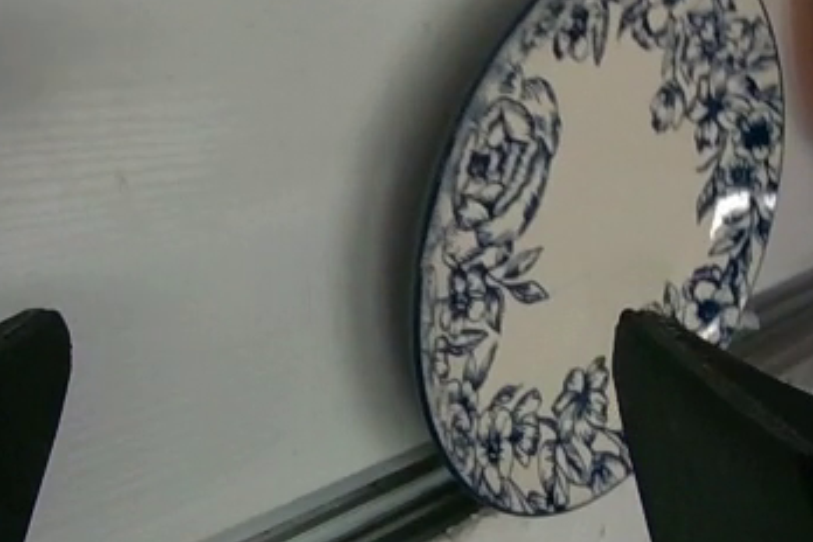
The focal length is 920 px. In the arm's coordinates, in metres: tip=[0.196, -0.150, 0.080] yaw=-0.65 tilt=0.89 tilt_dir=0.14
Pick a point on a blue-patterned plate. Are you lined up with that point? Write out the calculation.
Blue-patterned plate: at (613, 162)
Going straight down, the gripper lands at: (99, 214)
Gap right in the image ≈ 0.202 m
Gap up in the image ≈ -0.019 m, after correcting for the viewing angle (in raw pixels, the point is above the landing spot)
Image right, in the arm's axes = (cos(yaw), sin(yaw)) = (cos(-0.65), sin(-0.65)) = (0.796, -0.605)
Image up, in the arm's axes = (-sin(yaw), cos(yaw)) = (0.605, 0.796)
Move = gap right * image right + gap up * image up = 0.202 * (0.796, -0.605) + (-0.019) * (0.605, 0.796) = (0.149, -0.137) m
Goal = tip + move = (0.196, -0.150) + (0.149, -0.137) = (0.345, -0.287) m
Distance to move = sqrt(0.149^2 + (-0.137)^2) = 0.202 m
Lined up (within 0.02 m)? 0.202 >= 0.02, so no
